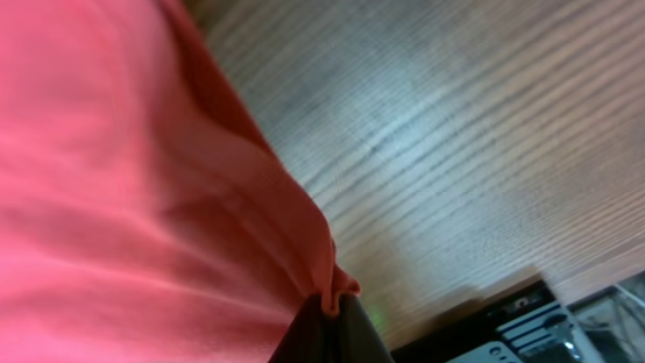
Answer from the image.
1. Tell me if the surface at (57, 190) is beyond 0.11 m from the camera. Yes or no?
Yes.
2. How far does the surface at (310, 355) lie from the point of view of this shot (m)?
Approx. 0.063 m.
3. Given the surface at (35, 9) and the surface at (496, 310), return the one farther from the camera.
The surface at (496, 310).
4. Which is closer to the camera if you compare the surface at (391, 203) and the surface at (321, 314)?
The surface at (321, 314).
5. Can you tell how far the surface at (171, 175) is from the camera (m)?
Approx. 0.188 m.
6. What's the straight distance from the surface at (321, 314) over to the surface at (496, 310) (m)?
Approx. 0.272 m.
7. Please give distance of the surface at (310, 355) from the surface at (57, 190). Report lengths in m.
Approx. 0.184 m.
